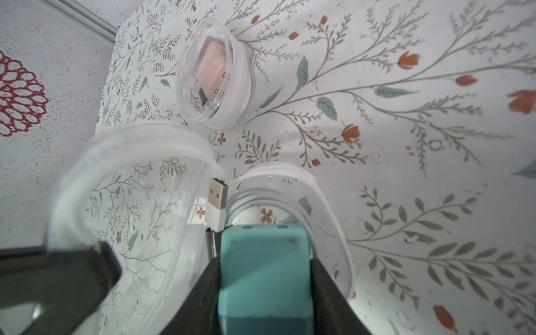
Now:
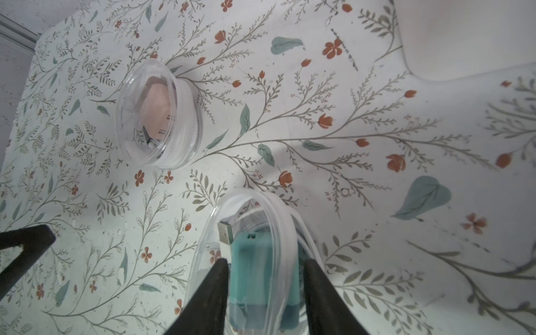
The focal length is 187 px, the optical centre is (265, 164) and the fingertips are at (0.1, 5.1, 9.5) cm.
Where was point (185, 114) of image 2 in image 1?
[239, 75]
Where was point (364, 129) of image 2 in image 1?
[470, 63]
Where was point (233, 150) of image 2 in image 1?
[288, 107]
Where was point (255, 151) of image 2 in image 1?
[314, 105]
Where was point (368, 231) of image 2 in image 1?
[471, 193]
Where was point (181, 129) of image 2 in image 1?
[234, 89]
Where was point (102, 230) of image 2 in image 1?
[163, 189]
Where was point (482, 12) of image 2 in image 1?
out of view
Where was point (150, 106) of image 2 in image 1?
[207, 66]
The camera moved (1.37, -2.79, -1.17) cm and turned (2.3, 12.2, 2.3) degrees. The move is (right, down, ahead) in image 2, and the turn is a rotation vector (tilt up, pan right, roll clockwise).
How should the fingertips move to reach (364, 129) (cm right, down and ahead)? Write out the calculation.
Same point in image 1: (470, 63)
Lens distortion: small
Without the rotation = (470, 63) rotated by (-2.3, -12.2, -2.3) degrees = (392, 83)
Shift in y = 83 − 129 = -46 px
Pixels from centre = 83 − 164 = -81 px
Depth = (focal length × move down − pixels from centre × move ahead) / shift = (187 × (-2.79) − (-81) × (-1.17)) / (-46) = (-521.73 − 94.77) / (-46) = -616.5 / (-46) = 13.4 cm
Right of the camera ≈ 7.1 cm
Down from the camera ≈ -2.3 cm
From the fingertips = (right, down, depth) − fingertips = (7.1, -2.3, 13.4) − (0.1, 5.1, 9.5) = (7.0, -7.4, 3.9) cm
If I closed now, would that point be between the fingertips? no
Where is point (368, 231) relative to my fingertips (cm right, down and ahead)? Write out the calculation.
Same point in image 1: (471, 193)
Lens distortion: small
Without the rotation = (471, 193) rotated by (-2.3, -12.2, -2.3) degrees = (400, 189)
Shift in y = 189 − 231 = -42 px
Pixels from centre = 189 − 164 = 25 px
Depth = (focal length × move down − pixels from centre × move ahead) / shift = (187 × (-2.79) − 25 × (-1.17)) / (-42) = (-521.73 − (-29.25)) / (-42) = -492.48 / (-42) = 11.7 cm
Right of the camera ≈ 6.4 cm
Down from the camera ≈ 3.9 cm
From the fingertips = (right, down, depth) − fingertips = (6.4, 3.9, 11.7) − (0.1, 5.1, 9.5) = (6.3, -1.2, 2.2) cm
If I closed now, would that point be between the fingertips? no
